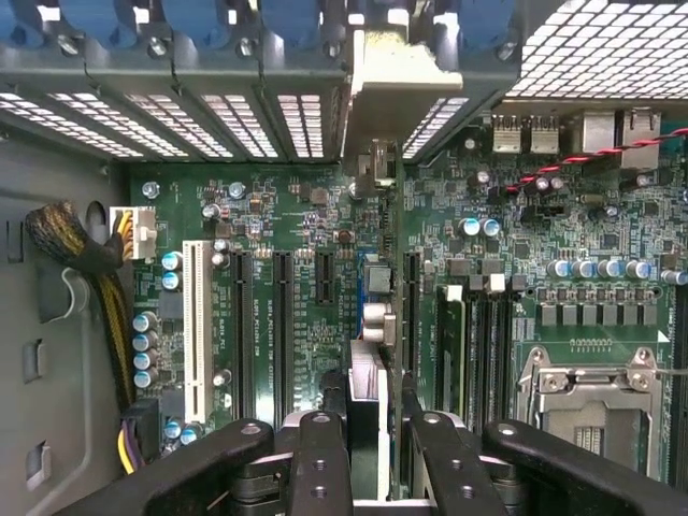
how far away is point 621,375 from the camera in this shot
Answer in cm. Tell me briefly.
Estimated at 21.3 centimetres.
Which of these two is further from the camera: point 378,460, point 370,224? Tell me briefly.
Point 370,224, I'd say.
depth of point 334,312
Answer in cm. Tell me briefly.
21.0 centimetres from the camera.
Need depth of point 536,320 from the camera. Answer in cm. Tell me briefly.
Somewhere near 21.3 centimetres.
Along the viewing direction, how far away is point 95,166? Answer in cm. Tell me briefly.
18.6 centimetres or so.
Estimate the true distance between point 536,320 and point 615,156. Answer in cm. Answer in a sentence.
It's about 8.4 centimetres.
Give the depth of point 615,156 relative to the camera. Answer in cm. Tell me briefly.
Looks like 18.5 centimetres.
